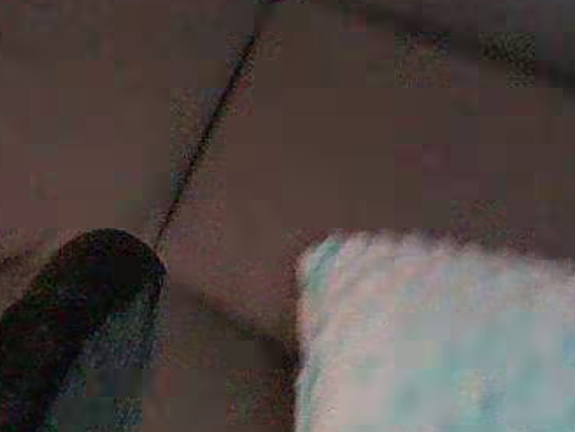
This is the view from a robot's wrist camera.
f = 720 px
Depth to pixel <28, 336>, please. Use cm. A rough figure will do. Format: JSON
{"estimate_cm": 7}
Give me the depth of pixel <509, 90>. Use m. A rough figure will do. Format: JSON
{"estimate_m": 0.43}
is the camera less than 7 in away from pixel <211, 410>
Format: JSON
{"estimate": false}
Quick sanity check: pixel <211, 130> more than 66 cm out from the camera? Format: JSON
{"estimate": false}
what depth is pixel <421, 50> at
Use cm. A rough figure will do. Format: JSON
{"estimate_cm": 44}
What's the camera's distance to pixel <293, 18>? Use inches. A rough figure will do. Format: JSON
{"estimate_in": 17}
